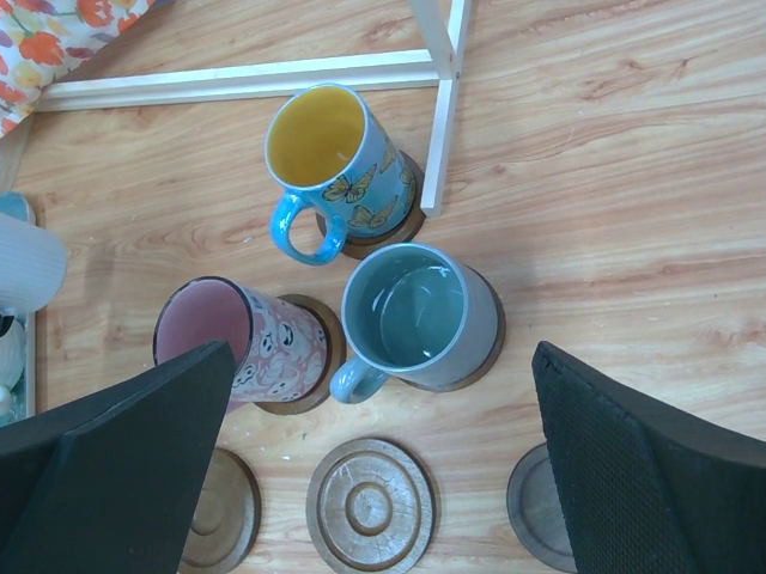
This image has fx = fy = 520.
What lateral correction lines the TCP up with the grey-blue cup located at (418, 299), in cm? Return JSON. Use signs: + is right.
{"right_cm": 2.3}
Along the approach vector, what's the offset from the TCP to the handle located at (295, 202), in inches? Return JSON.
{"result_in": 8.2}
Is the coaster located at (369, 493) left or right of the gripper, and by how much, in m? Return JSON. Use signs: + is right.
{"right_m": -0.017}
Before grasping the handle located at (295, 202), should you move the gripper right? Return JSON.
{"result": false}
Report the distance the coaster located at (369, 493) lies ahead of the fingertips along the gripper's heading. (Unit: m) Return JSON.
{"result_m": 0.059}
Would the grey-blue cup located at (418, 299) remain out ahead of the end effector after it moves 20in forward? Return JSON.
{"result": false}
